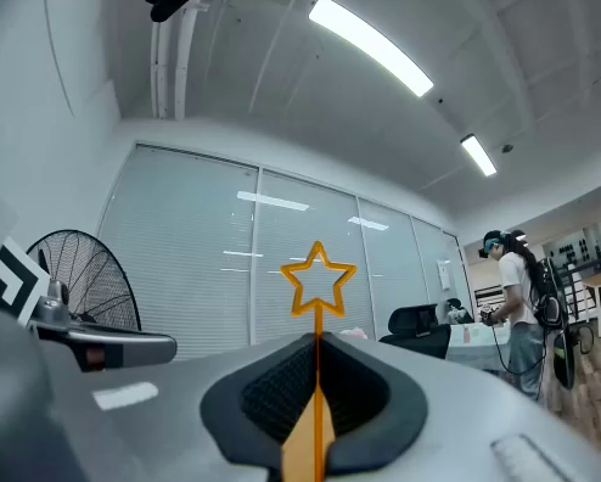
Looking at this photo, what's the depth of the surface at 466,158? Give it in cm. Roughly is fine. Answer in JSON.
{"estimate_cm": 258}

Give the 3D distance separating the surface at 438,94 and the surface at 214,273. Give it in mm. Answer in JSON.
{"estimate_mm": 3533}

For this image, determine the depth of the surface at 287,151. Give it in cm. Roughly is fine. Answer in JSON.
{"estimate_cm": 184}

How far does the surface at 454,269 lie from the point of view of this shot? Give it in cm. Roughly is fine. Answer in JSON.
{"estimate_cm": 277}

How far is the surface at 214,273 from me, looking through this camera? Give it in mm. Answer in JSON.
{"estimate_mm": 1185}

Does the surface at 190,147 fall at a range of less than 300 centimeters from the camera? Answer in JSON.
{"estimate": true}

